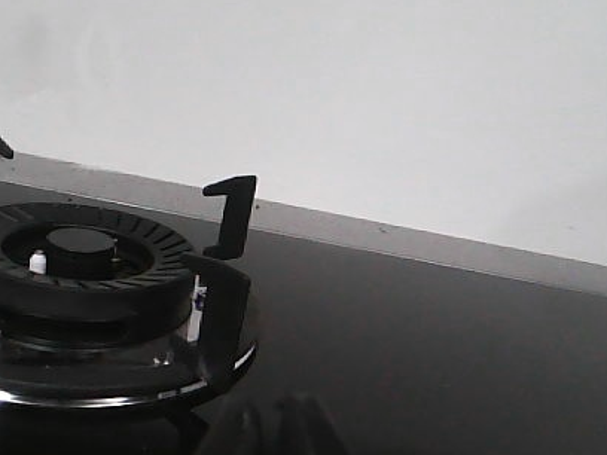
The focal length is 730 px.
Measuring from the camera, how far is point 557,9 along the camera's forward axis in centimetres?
56.8

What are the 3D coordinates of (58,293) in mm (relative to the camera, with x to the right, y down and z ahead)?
(-98, 27, 291)

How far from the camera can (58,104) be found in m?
0.578

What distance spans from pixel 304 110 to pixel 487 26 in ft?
0.499

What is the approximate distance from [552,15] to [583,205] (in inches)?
6.14

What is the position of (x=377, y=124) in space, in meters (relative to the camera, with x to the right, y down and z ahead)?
(0.059, -0.083, 0.590)

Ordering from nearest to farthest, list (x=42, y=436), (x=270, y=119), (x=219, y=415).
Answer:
(x=42, y=436) < (x=219, y=415) < (x=270, y=119)

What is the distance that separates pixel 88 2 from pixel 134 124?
0.316 feet

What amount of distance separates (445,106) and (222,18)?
0.614 feet

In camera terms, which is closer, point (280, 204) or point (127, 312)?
point (127, 312)

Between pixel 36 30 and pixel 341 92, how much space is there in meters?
0.240

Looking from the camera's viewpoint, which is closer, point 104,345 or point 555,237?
point 104,345

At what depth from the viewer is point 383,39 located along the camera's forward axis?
1.870 feet

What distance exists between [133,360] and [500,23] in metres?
0.406

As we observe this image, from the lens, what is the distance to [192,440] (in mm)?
275

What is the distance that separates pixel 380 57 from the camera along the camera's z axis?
0.574 m

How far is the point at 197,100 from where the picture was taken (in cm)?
57.9

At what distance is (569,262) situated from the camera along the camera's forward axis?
0.620 m

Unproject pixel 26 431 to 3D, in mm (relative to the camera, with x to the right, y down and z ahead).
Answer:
(-100, 73, 260)

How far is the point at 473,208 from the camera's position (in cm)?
61.5

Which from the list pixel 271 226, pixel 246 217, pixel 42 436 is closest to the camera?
pixel 42 436

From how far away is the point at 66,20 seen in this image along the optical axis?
0.558m
